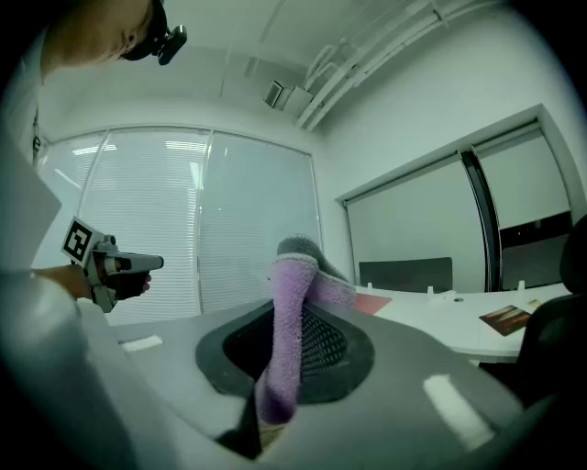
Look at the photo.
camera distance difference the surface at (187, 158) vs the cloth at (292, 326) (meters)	0.921
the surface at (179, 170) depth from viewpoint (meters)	0.961
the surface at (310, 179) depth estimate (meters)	1.630
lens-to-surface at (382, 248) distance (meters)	1.267
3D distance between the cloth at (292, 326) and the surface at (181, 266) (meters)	1.178
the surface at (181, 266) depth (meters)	0.875
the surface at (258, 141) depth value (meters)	1.389
